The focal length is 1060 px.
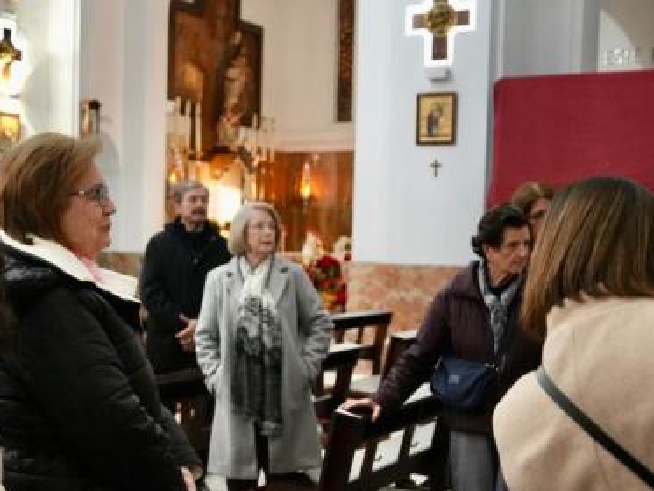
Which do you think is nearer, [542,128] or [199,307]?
[199,307]

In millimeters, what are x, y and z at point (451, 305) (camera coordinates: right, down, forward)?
(436, 218, 3850)

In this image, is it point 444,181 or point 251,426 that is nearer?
point 251,426

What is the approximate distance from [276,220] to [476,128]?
14.4 ft

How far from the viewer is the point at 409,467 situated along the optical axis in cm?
508

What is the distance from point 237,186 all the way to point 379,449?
9298 mm

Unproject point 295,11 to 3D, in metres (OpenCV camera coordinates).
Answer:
(-0.54, -3.77, 17.44)

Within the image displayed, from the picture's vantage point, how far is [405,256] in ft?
29.4

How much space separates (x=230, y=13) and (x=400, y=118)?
7737 millimetres

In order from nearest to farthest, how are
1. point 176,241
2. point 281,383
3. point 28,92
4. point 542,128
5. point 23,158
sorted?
point 23,158 → point 281,383 → point 176,241 → point 542,128 → point 28,92

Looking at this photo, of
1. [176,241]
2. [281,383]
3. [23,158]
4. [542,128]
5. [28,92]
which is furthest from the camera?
[28,92]

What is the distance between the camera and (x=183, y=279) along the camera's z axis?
222 inches

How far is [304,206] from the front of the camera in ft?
56.1

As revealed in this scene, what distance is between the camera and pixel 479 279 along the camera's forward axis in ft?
12.6

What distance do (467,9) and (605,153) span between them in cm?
167

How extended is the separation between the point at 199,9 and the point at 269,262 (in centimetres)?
1124

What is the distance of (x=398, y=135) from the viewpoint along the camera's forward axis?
8.99 metres

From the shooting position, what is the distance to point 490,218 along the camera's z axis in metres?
3.77

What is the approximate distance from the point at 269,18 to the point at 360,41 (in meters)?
8.35

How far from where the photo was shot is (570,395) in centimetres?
177

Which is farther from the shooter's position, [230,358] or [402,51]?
[402,51]

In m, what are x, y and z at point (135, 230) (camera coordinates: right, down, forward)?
(-2.03, -0.16, 11.17)

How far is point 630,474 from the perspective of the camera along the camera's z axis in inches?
67.0
